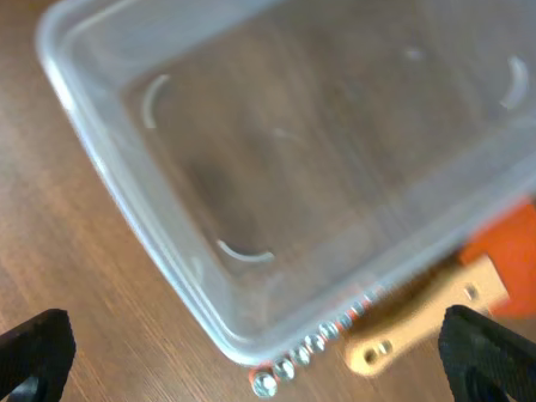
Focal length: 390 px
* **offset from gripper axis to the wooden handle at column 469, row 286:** 0.15m right; 0.12m down.
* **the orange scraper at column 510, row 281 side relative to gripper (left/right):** Right.
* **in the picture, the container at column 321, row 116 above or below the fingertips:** Above.
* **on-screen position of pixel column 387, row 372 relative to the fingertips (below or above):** Below.
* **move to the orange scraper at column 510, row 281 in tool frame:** 0.19m right; 0.12m down; 0.16m forward.
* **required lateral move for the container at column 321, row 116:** Right.
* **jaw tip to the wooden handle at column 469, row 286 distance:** 0.25m.
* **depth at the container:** 0.29m.
